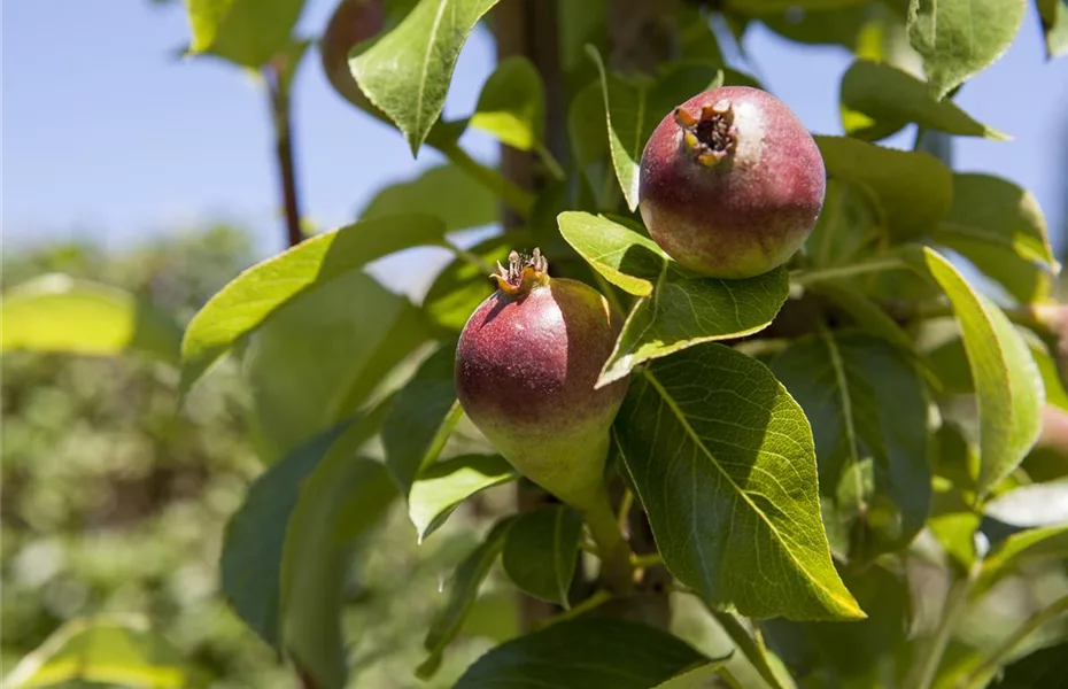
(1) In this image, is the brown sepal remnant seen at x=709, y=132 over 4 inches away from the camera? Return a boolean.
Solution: True
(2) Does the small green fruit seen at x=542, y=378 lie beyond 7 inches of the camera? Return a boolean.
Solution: True
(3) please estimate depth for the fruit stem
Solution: Approximately 12.7 inches
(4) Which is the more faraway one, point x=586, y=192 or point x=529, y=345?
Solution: Point x=586, y=192
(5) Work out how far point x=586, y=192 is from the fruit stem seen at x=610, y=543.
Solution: Approximately 3.1 inches
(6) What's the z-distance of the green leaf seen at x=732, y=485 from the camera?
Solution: Approximately 10.6 inches
